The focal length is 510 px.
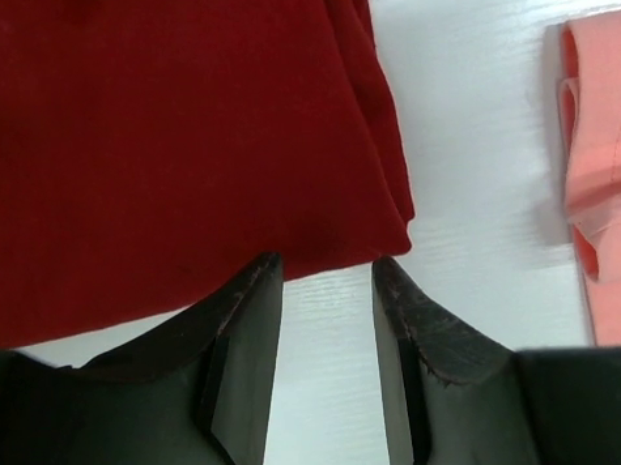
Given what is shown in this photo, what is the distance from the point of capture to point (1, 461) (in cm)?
4.0

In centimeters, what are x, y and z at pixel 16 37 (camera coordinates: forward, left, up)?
(18.1, 10.2, 6.8)

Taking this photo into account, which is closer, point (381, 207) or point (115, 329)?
point (381, 207)

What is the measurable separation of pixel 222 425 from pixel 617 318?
0.618 feet

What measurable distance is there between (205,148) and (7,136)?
7.6 centimetres

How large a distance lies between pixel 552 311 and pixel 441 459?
175 millimetres

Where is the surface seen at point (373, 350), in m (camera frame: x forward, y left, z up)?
(0.228, -0.028, -0.052)

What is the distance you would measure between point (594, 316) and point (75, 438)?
215 millimetres

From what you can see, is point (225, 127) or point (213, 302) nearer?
point (213, 302)

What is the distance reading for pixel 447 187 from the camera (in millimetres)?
202

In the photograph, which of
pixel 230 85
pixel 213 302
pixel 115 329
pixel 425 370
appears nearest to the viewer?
pixel 425 370

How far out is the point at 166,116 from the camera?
0.576 feet

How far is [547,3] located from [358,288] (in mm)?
133

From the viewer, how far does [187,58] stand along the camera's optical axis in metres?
0.171

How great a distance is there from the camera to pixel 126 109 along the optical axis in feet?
0.587

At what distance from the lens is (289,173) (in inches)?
6.71

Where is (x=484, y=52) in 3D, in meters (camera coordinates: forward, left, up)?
(0.185, -0.065, 0.068)

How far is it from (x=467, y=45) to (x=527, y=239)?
0.082 meters

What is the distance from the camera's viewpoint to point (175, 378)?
66 mm

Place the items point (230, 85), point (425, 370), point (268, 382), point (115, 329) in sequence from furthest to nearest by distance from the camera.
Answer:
point (115, 329) → point (230, 85) → point (268, 382) → point (425, 370)

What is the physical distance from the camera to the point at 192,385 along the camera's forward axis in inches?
2.82

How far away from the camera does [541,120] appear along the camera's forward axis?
19.0 cm

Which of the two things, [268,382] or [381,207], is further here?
[381,207]
